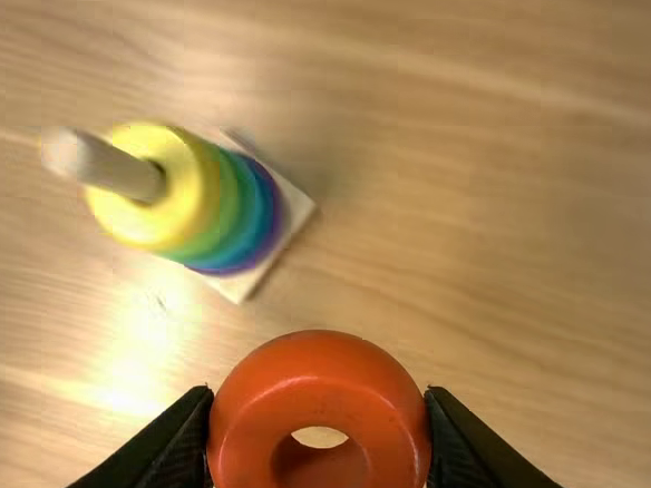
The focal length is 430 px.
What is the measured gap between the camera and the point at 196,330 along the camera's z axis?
296mm

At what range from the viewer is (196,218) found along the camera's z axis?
166mm

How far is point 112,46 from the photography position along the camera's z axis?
0.300 m

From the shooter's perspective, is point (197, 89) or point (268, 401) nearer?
point (268, 401)

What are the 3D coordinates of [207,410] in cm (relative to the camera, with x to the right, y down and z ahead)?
(-2.5, 3.5, 8.9)

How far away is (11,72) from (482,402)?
400 millimetres

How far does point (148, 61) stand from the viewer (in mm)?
299

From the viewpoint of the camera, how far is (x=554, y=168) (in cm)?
29.1

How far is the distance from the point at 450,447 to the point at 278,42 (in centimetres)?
28.5

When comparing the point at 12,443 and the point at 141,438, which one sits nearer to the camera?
the point at 141,438

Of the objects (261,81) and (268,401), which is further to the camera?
(261,81)

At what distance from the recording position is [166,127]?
6.29 inches

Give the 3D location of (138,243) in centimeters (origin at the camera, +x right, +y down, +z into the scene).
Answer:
(-7.2, 0.0, 16.5)

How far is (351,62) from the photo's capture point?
0.969ft

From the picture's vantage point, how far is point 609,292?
0.289 meters

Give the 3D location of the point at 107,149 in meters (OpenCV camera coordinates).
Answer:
(-0.065, -0.028, 0.127)

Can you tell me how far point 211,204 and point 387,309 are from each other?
0.528ft

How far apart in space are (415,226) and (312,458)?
220 millimetres

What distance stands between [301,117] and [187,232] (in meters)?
0.156

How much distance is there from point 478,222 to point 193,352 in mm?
214

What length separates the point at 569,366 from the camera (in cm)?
28.9
